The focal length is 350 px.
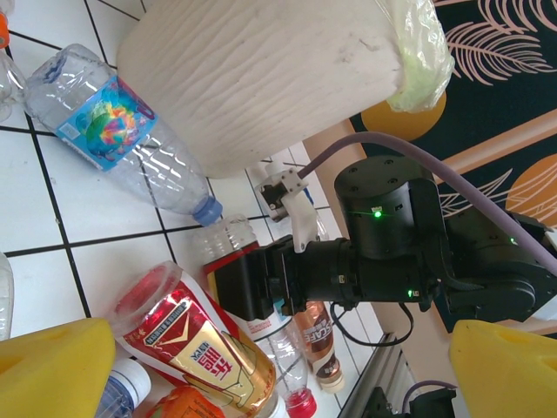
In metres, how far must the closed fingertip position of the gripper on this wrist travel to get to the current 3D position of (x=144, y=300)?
0.178

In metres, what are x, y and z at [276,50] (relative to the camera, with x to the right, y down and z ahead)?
(0.000, -0.139, 0.297)

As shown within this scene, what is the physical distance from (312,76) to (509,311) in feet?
0.792

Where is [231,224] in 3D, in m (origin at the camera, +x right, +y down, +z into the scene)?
(-0.049, 0.014, 0.373)

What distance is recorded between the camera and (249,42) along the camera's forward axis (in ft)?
0.986

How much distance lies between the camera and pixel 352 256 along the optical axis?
28.7cm

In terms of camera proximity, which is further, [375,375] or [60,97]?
[375,375]

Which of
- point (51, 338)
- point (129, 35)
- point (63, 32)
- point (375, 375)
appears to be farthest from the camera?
point (375, 375)

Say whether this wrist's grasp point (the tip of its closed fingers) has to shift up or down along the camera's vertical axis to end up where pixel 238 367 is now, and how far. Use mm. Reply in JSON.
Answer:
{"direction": "down", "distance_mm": 88}

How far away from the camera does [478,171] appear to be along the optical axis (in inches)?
27.55

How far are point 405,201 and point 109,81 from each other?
0.244 metres

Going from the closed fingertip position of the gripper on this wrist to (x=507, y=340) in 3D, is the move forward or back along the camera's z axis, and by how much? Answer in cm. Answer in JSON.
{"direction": "back", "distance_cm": 1.7}

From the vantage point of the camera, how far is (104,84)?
0.269 m

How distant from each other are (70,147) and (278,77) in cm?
19.5

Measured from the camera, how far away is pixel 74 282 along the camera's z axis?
0.849 ft

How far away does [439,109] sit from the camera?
725 millimetres

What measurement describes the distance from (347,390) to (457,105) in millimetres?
590

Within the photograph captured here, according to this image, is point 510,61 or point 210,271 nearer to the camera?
point 210,271

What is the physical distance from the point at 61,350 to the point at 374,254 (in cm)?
21.9

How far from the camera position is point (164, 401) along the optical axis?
0.785 feet

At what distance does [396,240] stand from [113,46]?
1.256ft

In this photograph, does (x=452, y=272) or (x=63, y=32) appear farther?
(x=63, y=32)

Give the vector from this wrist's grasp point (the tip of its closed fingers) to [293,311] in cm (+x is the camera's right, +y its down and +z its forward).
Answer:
(1.3, 5.2, 20.3)

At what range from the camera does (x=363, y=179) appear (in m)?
0.248

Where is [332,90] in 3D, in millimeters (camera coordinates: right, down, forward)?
(52, -111, 317)

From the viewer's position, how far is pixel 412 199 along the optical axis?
0.771 feet

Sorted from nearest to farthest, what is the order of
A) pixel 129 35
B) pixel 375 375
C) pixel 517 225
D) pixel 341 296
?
pixel 517 225 → pixel 341 296 → pixel 129 35 → pixel 375 375
